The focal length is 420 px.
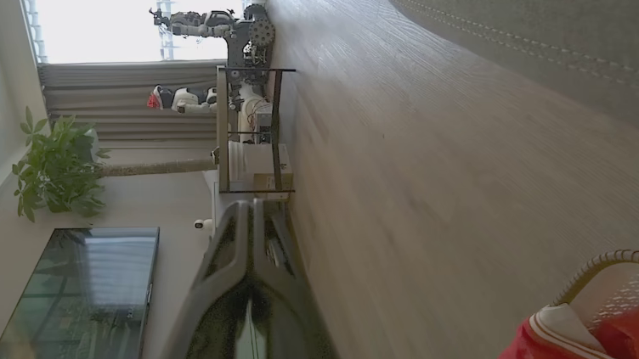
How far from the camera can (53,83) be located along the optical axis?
343.3cm

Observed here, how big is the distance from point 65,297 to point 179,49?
2.34 metres

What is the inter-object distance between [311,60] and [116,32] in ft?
8.09

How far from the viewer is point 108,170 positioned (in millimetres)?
2941

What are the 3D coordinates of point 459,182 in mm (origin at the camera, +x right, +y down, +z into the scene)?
(270, 3, 892)

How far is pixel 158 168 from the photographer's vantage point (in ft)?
9.68

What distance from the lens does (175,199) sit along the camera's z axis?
3.05 metres

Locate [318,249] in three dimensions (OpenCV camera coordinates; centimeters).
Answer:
(-1.4, 34.1, 210.7)

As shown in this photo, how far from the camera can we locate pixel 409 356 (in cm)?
117.1

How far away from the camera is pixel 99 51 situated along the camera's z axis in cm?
357.2

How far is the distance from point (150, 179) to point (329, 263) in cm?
193.0

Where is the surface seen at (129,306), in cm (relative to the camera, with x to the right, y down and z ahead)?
(-104.1, 70.7, 223.4)

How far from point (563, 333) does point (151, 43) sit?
3885mm

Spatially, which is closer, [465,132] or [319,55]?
[465,132]

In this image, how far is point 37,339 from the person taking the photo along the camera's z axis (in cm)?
202.9

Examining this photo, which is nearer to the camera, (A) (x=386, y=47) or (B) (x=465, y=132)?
(B) (x=465, y=132)

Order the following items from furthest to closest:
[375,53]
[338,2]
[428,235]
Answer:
[338,2], [375,53], [428,235]

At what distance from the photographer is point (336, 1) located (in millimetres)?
1588

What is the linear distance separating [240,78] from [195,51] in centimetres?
56.8

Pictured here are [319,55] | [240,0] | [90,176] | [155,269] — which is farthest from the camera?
[240,0]

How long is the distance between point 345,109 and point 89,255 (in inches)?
76.68

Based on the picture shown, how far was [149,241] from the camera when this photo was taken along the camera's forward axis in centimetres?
263.6

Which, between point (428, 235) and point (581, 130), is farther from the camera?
point (428, 235)
